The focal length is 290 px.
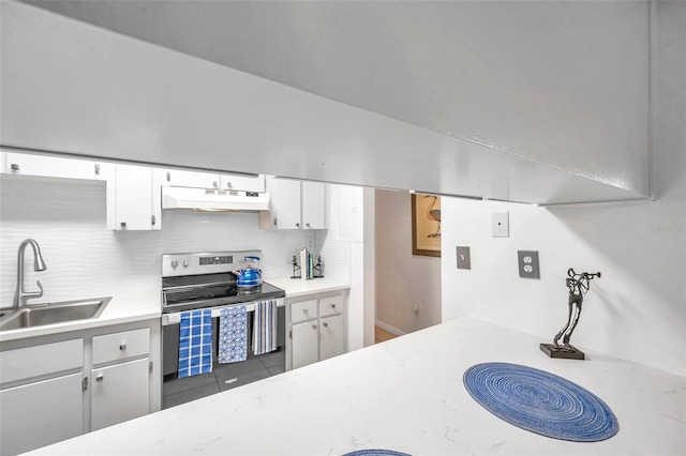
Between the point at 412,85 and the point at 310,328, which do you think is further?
the point at 310,328

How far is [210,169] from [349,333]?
2372 millimetres

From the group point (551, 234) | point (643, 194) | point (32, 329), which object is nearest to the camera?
point (643, 194)

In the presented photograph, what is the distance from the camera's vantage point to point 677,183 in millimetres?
861

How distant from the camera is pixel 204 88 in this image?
23cm

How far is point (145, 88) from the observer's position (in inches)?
8.8

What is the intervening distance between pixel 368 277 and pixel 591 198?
6.11 ft

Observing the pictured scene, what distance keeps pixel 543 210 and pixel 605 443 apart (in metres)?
0.80

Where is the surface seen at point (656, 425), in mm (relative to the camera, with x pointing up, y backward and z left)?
(-435, -632, -690)

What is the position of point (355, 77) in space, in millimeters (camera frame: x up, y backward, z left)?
(132, -251, -11)

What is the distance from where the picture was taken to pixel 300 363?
2350 mm

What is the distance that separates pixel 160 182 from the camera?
2.03 m

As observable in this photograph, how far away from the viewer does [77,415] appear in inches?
59.1

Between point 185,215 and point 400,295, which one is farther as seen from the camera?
point 400,295

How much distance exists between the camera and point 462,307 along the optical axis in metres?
1.42

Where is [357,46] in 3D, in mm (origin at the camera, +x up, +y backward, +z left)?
(160, -253, -13)

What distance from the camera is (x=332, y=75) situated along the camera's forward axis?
239mm

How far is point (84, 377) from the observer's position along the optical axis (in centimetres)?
152

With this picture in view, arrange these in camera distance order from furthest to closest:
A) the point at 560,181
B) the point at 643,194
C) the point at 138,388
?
1. the point at 138,388
2. the point at 643,194
3. the point at 560,181

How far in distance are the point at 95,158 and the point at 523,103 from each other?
1.96 ft

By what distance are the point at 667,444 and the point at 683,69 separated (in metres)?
1.03

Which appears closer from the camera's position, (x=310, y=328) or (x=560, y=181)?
(x=560, y=181)

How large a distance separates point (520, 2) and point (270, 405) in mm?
901
